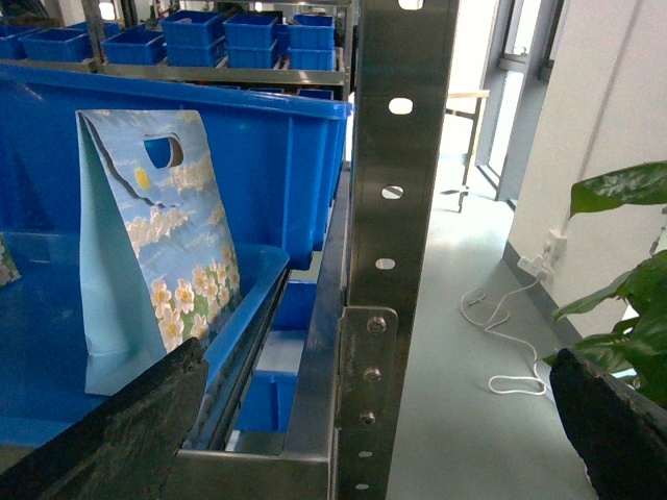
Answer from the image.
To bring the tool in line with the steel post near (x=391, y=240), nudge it right.
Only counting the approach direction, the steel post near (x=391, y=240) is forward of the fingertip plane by 157 mm.
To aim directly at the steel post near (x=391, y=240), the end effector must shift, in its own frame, down.
